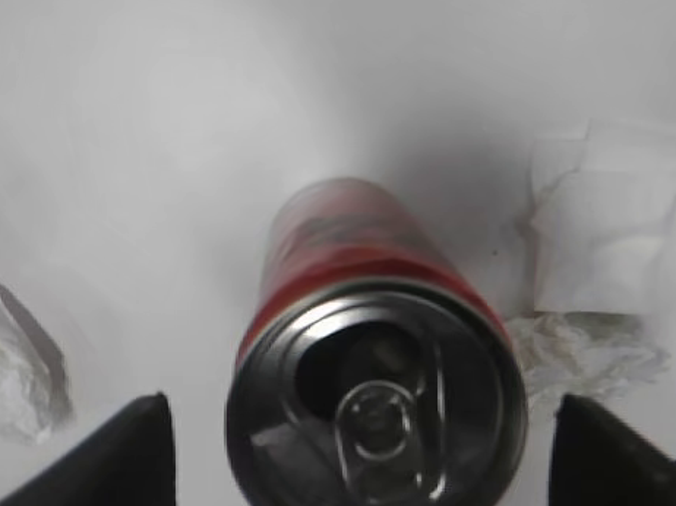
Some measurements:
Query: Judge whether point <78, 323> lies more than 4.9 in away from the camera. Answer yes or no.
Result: Yes
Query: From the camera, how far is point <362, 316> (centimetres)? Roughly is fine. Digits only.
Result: 13
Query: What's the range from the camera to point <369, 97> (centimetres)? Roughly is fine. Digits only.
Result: 26
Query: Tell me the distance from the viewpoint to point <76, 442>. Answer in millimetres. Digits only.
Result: 276
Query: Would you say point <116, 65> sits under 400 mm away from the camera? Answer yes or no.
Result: Yes
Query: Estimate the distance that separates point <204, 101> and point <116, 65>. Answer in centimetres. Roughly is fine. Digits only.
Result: 3
